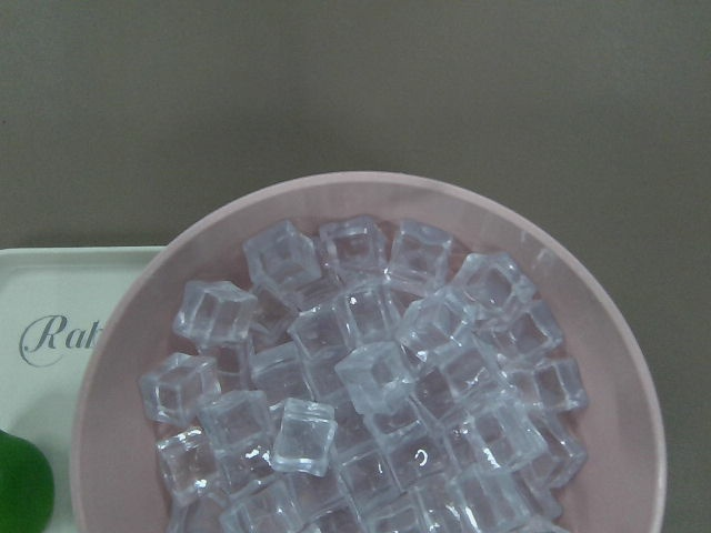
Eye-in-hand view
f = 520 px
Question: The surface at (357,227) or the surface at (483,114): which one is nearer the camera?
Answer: surface at (357,227)

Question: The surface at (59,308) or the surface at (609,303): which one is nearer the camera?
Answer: surface at (609,303)

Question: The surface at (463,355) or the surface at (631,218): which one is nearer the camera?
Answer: surface at (463,355)

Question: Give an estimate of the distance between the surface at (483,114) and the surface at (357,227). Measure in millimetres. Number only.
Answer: 111

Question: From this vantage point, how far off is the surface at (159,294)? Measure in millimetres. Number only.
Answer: 186

